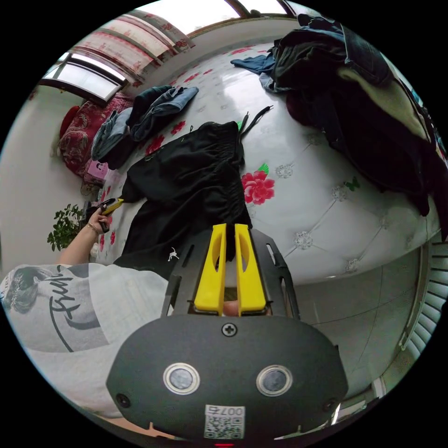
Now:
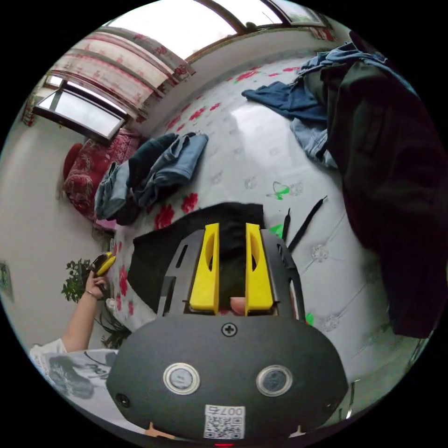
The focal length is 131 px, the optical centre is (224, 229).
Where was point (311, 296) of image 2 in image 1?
[263, 151]
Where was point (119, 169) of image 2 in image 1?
[119, 115]
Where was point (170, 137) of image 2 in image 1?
[168, 87]
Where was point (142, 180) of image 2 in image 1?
[141, 116]
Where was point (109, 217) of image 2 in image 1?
[103, 157]
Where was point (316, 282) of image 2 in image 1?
[266, 143]
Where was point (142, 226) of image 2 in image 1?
[133, 159]
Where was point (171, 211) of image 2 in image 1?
[162, 138]
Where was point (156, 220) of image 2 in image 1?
[147, 149]
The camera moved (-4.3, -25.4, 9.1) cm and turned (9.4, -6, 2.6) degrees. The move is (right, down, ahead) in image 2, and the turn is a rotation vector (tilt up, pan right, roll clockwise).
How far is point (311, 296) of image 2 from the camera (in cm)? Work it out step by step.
Same point in image 1: (263, 151)
Lens distortion: too large to triangulate
Estimated depth ≈ 18.5 cm
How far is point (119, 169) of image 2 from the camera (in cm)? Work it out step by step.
Same point in image 1: (119, 115)
Lens distortion: too large to triangulate
Estimated depth ≈ 52.8 cm
